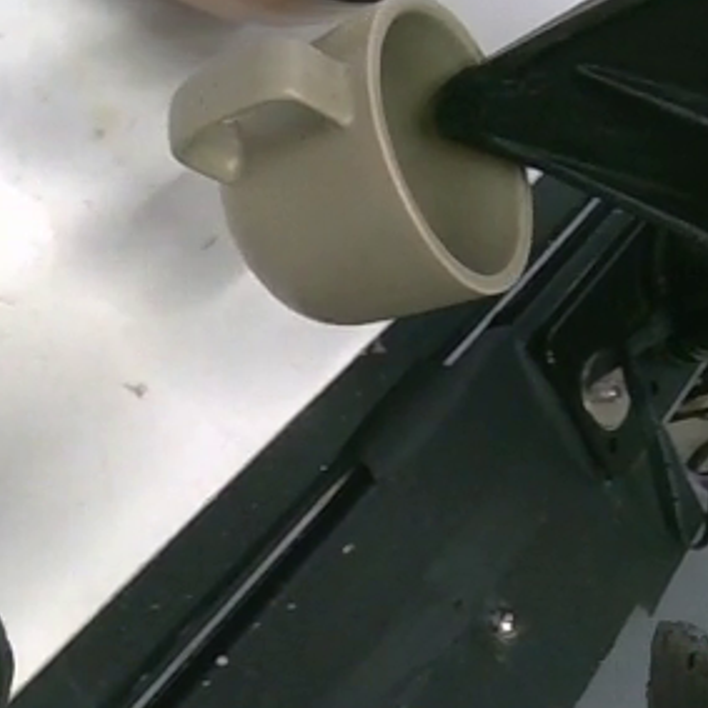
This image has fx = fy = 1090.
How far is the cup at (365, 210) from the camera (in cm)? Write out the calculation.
True span ≈ 5.8 cm
Edge pixels: (311, 44), (400, 315)
Span in pixels = √((400 - 311)² + (315 - 44)²) = 285 px
Depth = focal length · true span / span in pixels = 1090 · 5.8 / 285 = 22.2 cm
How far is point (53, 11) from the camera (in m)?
0.283
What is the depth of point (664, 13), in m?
0.223
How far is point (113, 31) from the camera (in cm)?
29.5
